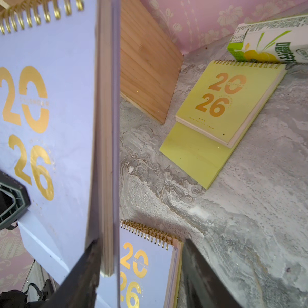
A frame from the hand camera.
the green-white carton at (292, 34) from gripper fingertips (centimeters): 31.5
